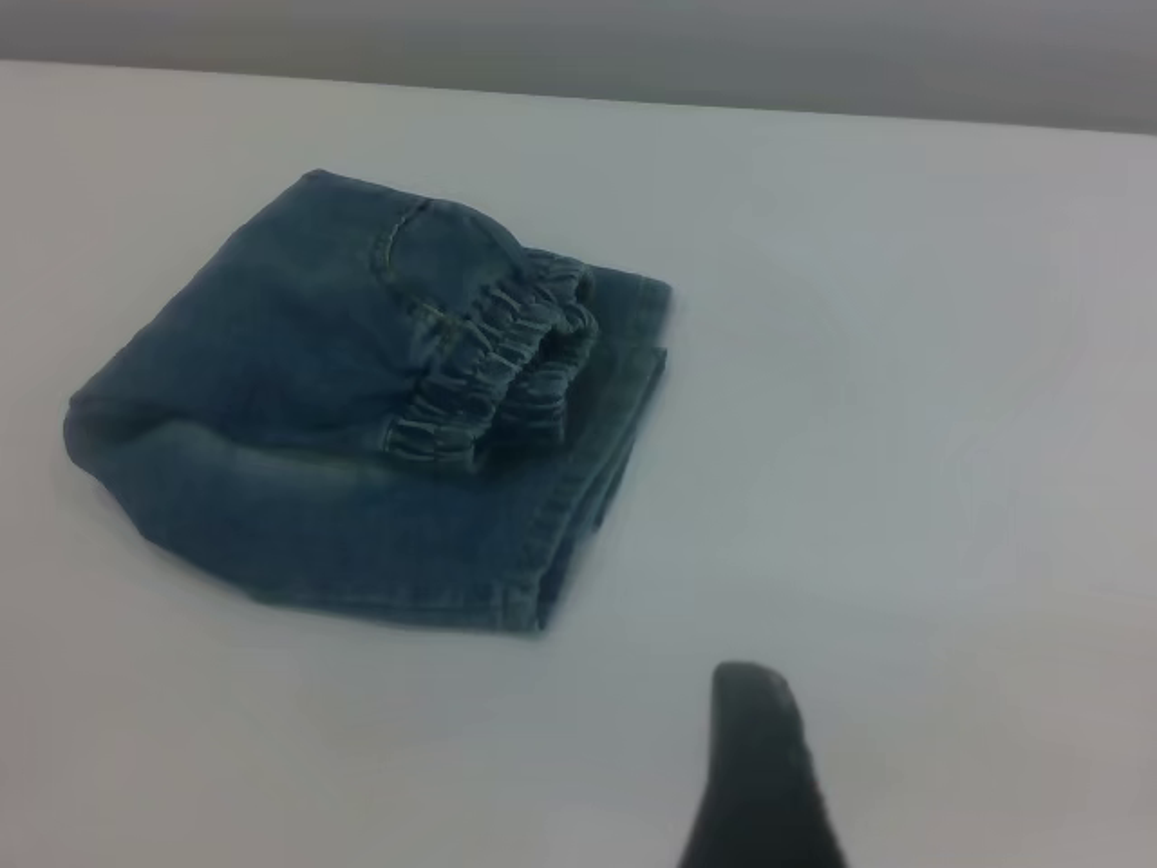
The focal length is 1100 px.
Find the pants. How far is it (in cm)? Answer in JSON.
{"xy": [344, 416], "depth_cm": 52.9}
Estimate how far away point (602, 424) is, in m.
0.55
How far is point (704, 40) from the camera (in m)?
0.76
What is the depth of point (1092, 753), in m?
0.45
